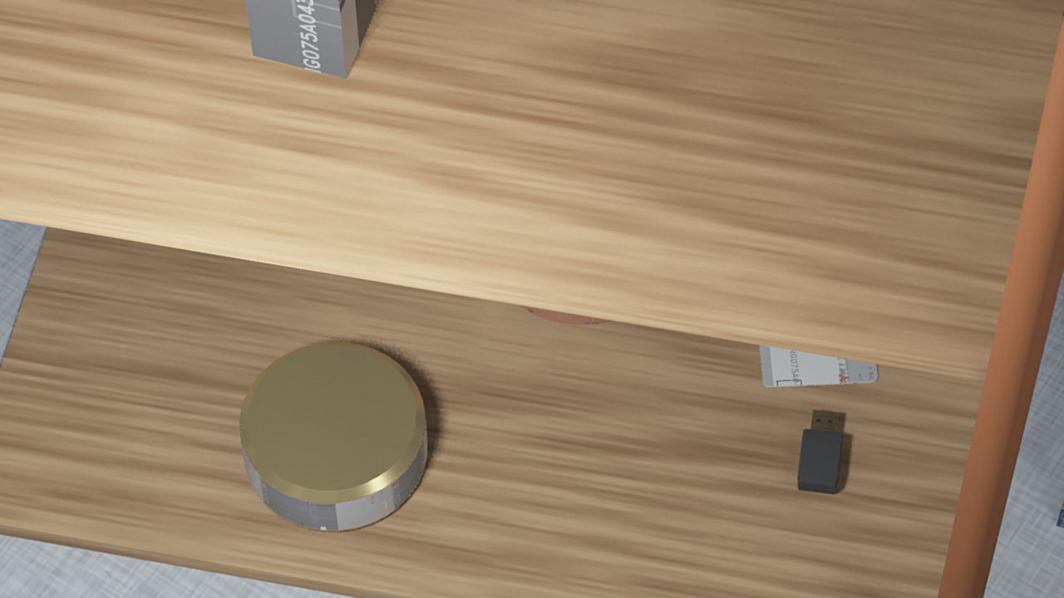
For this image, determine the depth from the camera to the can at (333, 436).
1.46 m
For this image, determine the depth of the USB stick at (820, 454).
1.48 m
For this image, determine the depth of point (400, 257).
1.22 m
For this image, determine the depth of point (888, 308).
1.21 m
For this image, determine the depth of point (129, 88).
1.27 m
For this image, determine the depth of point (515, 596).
1.45 m
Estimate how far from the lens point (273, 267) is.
1.55 m
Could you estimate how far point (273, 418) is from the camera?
1.46 m
